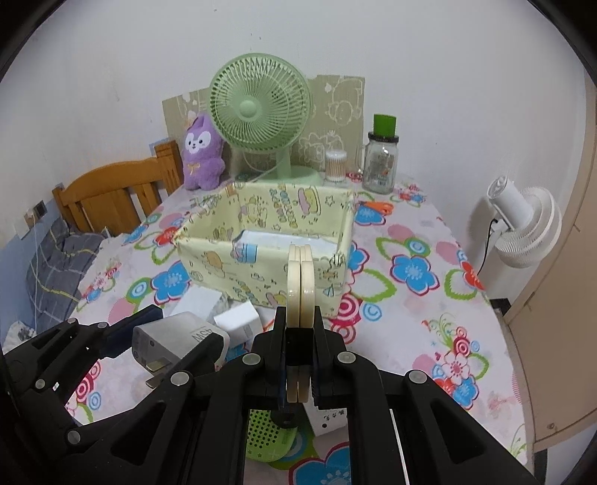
Question: Relative to the charger at [175, 336], how far back does the spot at [340, 90] sit?
A. 0.045m B. 0.356m C. 0.178m D. 0.089m
Answer: B

Question: What is the true 3D distance from the charger at [175, 336] to the box at [239, 269]?
A. 0.121m B. 0.373m C. 0.212m
Answer: A

Question: Tell me how far into the scene the box at [239, 269] sits, measured from the camera.
A. 1.053m B. 0.238m C. 0.500m
Answer: B

Question: need distance the spot at [415, 167] to the spot at [433, 296]
A. 0.683m B. 0.981m C. 0.476m D. 1.408m
Answer: C

